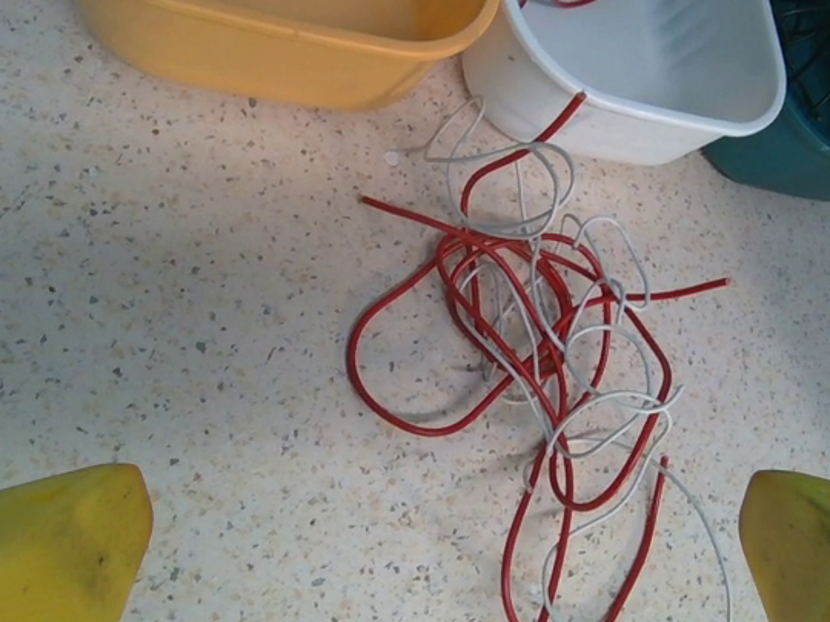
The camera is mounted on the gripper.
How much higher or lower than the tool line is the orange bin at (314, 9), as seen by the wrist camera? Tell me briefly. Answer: Should be 0.060 m up.
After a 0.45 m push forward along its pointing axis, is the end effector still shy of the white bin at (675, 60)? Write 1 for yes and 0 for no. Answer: 0
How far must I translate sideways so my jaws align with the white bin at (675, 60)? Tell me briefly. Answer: Best guess: 0.136 m to the right.
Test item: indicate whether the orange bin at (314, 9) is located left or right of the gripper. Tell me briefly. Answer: Going by the photo, left.
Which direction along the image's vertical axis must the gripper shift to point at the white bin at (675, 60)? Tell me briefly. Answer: I'd say up.
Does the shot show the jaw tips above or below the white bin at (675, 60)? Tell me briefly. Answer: In the shot, the jaw tips are below the white bin at (675, 60).
